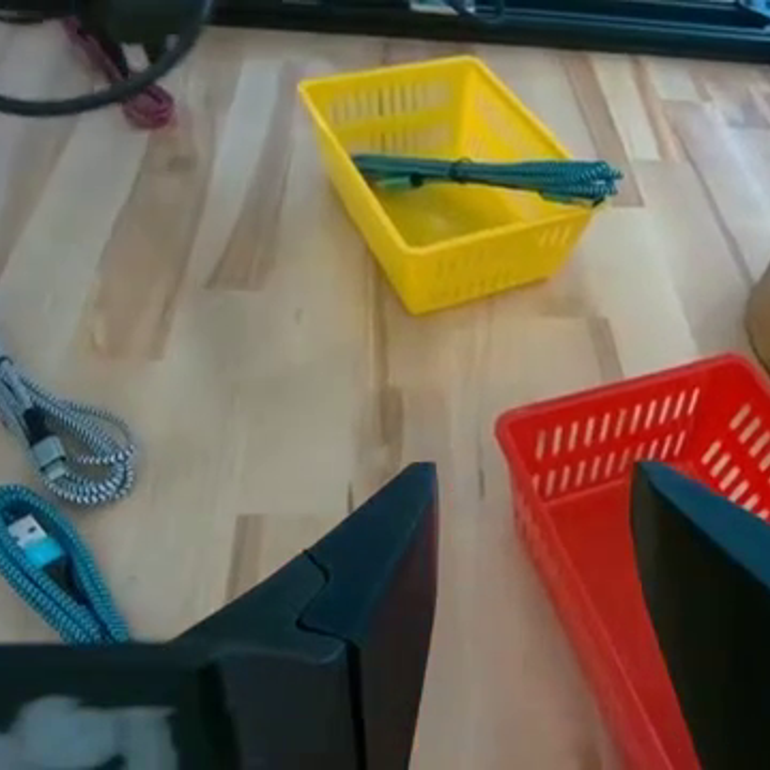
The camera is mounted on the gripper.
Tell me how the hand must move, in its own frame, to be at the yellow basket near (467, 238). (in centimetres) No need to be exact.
2 centimeters to the left, 0 centimeters up, 23 centimeters forward

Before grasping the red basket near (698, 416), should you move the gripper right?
yes

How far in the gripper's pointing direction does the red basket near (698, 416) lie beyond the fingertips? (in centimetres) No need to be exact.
17 centimeters

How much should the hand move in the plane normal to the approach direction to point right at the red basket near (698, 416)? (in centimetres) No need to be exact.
8 centimeters to the right, 6 centimeters down

